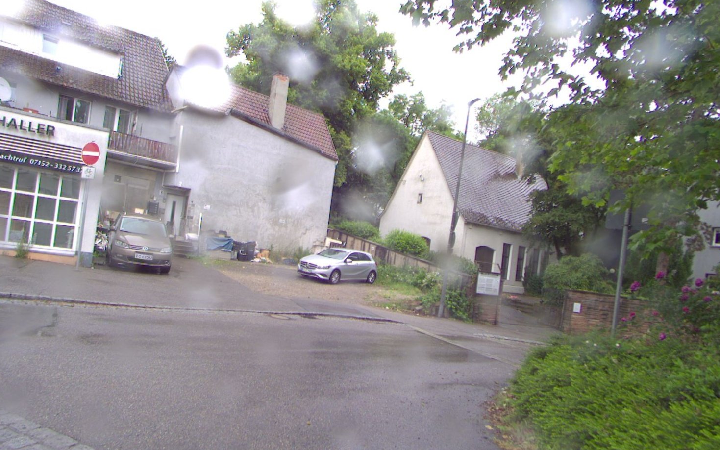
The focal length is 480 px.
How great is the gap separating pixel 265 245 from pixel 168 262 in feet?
39.0

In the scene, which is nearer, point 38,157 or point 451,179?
point 38,157

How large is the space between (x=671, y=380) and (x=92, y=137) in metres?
14.2

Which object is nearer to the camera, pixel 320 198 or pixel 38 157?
pixel 38 157

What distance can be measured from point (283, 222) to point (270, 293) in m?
12.2

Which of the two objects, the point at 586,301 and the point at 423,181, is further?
the point at 423,181

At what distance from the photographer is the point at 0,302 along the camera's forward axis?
7.33 meters

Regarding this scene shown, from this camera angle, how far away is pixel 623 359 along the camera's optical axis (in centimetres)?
522

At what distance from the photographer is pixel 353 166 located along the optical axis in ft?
172

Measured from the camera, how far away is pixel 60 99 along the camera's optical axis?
72.8 feet

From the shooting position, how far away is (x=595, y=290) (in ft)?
72.2

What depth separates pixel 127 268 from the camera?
591 inches

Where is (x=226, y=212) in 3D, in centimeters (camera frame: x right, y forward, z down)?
(-714, 2547, -61)

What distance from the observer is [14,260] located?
1202 cm

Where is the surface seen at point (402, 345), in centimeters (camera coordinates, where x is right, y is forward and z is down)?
(88, 1006, 243)

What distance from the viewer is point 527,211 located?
118 ft

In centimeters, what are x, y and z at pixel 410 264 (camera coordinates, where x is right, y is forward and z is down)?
(241, 2355, 185)

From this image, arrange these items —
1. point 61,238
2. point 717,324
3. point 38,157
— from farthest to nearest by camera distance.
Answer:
point 61,238, point 38,157, point 717,324

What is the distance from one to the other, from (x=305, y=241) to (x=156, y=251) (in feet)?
45.4

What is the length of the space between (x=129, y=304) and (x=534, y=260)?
100 ft

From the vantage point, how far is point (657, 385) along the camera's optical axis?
163 inches

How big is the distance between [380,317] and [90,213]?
895 centimetres

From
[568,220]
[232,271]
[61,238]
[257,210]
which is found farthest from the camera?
[568,220]
